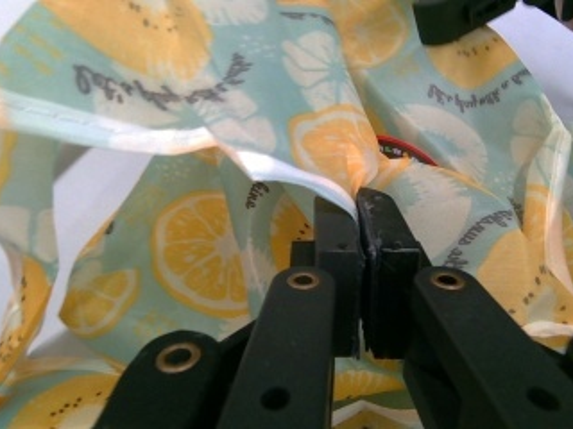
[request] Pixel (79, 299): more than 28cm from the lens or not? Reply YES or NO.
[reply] NO.
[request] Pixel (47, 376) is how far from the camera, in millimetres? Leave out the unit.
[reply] 152
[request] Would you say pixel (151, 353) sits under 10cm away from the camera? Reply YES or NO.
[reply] YES.
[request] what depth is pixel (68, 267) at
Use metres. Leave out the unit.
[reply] 0.181
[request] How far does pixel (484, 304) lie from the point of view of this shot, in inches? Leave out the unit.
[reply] 2.5
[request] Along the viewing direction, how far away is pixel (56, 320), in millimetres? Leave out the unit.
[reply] 172
